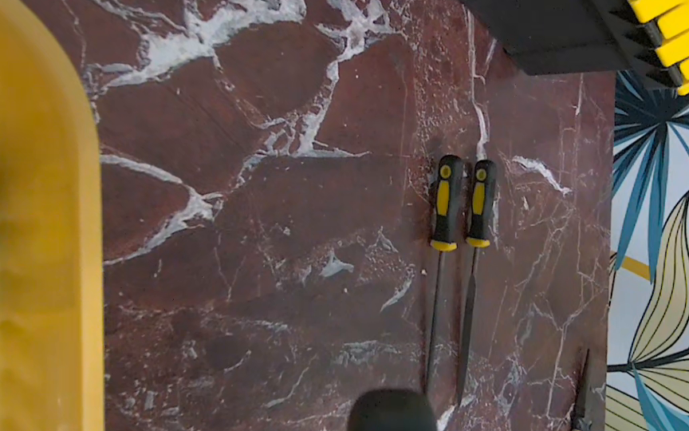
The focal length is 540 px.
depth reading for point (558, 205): 52 cm.
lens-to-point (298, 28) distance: 28 cm.
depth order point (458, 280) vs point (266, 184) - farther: Point (458, 280).
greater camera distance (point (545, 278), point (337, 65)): Point (545, 278).
